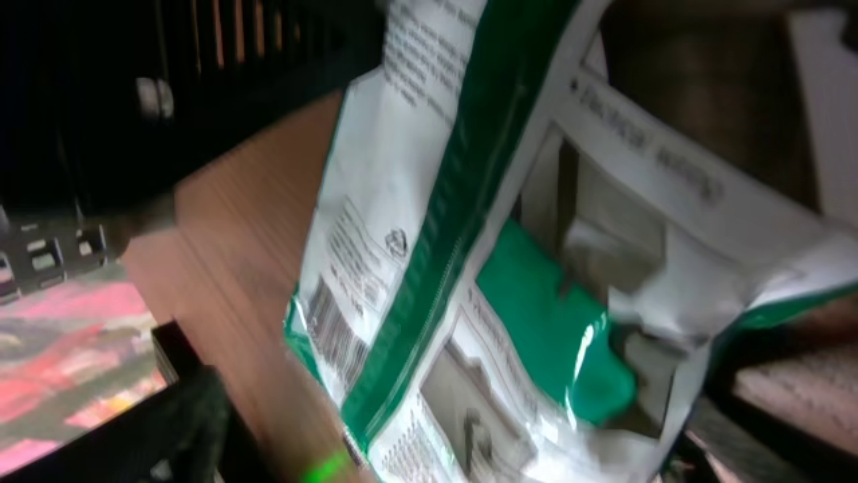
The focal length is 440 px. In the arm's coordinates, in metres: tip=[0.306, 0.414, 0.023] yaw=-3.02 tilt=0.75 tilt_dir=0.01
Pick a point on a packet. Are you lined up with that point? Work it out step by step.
Packet: at (543, 246)
Spot straight below the gripper: (512, 335)
Error right in the image ≈ 0.011 m
Error up in the image ≈ 0.032 m
Image right, in the arm's axes = (cos(yaw), sin(yaw)) = (cos(-3.02), sin(-3.02)) = (-0.993, -0.121)
Image up, in the arm's axes = (-sin(yaw), cos(yaw)) = (0.121, -0.993)
Move = error right × image right + error up × image up = 0.011 × (-0.993, -0.121) + 0.032 × (0.121, -0.993) = (-0.007, -0.033) m
New position = tip + move = (0.306, 0.414) + (-0.007, -0.033) = (0.299, 0.381) m
Length of the move = √((-0.007)² + (-0.033)²) = 0.034 m
Lined up (within 0.02 m)? 0.034 ≥ 0.02, so no
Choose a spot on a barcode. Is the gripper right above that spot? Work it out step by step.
Barcode: at (341, 346)
Spot straight below the gripper: (512, 335)
Error right in the image ≈ -0.056 m
Error up in the image ≈ -0.020 m
Image right, in the arm's axes = (cos(yaw), sin(yaw)) = (cos(-3.02), sin(-3.02)) = (-0.993, -0.121)
Image up, in the arm's axes = (-sin(yaw), cos(yaw)) = (0.121, -0.993)
Move = error right × image right + error up × image up = -0.056 × (-0.993, -0.121) + (-0.020) × (0.121, -0.993) = (0.053, 0.027) m
New position = tip + move = (0.306, 0.414) + (0.053, 0.027) = (0.359, 0.441) m
Length of the move = √(0.053² + 0.027²) = 0.059 m
Lined up (within 0.02 m)? 0.059 ≥ 0.02, so no
